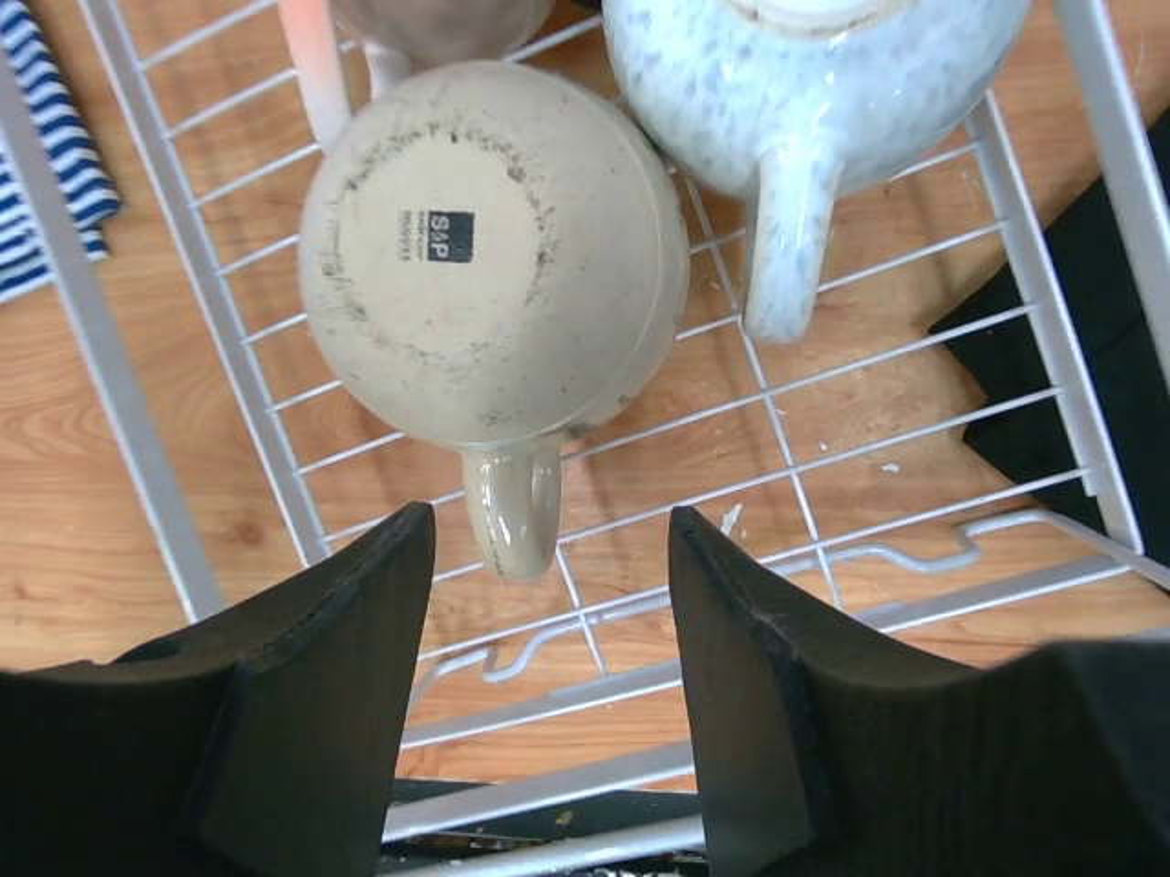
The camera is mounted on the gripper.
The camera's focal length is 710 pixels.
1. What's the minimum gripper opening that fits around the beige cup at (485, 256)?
9cm
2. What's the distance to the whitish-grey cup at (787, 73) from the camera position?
14cm
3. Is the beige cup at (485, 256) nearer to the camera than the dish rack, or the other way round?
the beige cup
